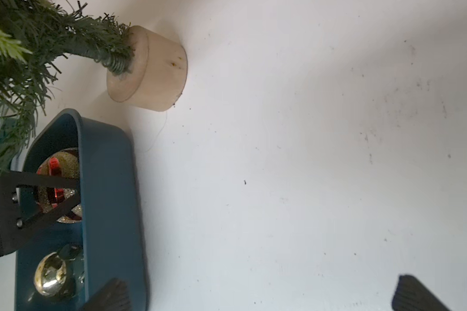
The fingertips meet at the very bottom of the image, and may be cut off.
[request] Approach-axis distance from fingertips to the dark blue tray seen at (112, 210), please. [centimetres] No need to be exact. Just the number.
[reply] 18
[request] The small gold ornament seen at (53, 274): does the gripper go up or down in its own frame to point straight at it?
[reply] down
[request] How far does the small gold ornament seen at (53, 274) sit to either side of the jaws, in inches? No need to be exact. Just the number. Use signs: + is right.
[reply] -9
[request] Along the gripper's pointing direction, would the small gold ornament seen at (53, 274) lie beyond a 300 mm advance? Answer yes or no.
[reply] No
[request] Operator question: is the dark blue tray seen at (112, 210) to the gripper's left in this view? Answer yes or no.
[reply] Yes
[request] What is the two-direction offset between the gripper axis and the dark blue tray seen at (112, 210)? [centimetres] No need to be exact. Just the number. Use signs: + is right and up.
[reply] [-15, -12]
